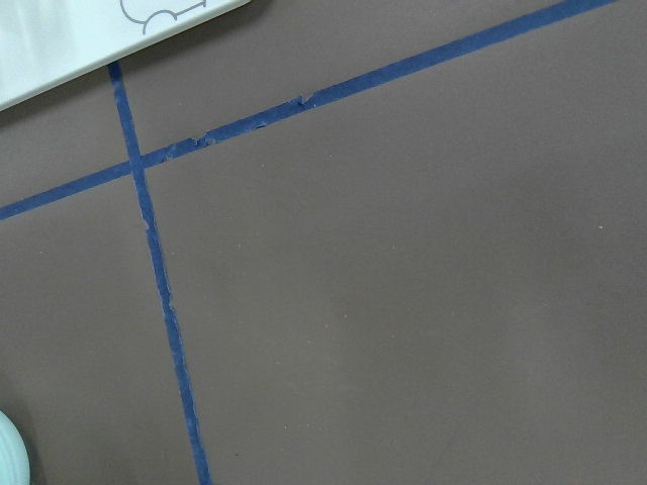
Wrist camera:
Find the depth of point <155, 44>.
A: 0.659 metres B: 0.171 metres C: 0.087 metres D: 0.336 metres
D: 0.336 metres
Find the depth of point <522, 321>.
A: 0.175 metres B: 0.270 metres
B: 0.270 metres
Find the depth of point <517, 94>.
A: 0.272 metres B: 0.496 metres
A: 0.272 metres
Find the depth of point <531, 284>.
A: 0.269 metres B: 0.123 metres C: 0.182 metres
A: 0.269 metres
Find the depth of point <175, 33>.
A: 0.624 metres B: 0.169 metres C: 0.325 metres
C: 0.325 metres
